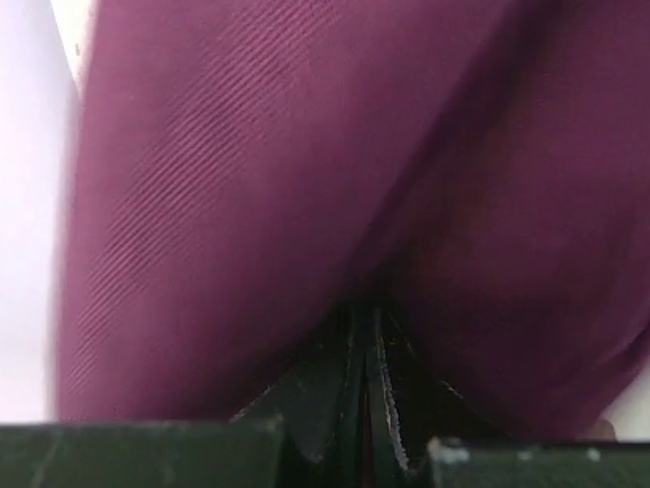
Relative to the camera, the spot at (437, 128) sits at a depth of 11cm.
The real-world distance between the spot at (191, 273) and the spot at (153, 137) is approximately 2cm.
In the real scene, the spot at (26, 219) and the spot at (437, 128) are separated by 64cm, point to point.
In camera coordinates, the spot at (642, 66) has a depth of 10cm.
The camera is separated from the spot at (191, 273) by 10cm.
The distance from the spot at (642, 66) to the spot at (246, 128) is 7cm.
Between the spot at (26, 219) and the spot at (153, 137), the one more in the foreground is the spot at (153, 137).
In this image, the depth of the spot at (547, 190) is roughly 11cm.
